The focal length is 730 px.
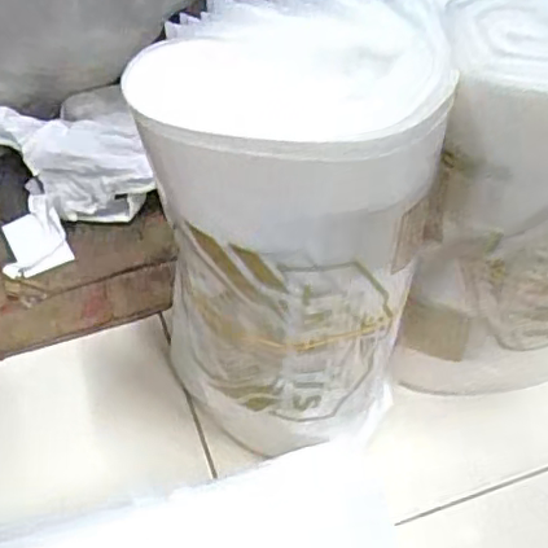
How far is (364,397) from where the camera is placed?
44.1 centimetres

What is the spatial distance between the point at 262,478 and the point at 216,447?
10.6 cm

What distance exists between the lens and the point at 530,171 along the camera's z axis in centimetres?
36.7

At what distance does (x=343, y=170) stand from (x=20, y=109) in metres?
0.408

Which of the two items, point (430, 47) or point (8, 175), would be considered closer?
point (430, 47)

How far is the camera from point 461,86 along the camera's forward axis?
0.338 metres

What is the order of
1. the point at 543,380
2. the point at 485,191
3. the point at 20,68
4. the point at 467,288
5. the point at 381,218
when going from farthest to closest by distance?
1. the point at 20,68
2. the point at 543,380
3. the point at 467,288
4. the point at 485,191
5. the point at 381,218

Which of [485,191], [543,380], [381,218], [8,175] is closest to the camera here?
[381,218]

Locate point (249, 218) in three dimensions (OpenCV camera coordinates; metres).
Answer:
(-0.011, -0.026, 0.338)

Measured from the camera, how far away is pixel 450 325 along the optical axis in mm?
467

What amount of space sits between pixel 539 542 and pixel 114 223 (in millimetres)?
396

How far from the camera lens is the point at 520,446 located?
0.491m

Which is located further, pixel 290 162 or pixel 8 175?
pixel 8 175

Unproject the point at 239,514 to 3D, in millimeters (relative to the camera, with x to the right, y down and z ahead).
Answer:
(-19, 130, 395)

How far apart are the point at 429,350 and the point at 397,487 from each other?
0.090 metres

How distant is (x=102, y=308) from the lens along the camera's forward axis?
562 millimetres

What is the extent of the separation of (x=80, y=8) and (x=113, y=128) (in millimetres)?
95

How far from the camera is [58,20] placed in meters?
0.534

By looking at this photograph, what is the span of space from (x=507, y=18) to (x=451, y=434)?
0.266 meters

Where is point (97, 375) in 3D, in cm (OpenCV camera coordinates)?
(-13.3, 7.6, 54.8)

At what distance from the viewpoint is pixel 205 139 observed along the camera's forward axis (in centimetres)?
30.7

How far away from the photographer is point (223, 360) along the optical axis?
0.414 metres

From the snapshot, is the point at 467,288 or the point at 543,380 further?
the point at 543,380
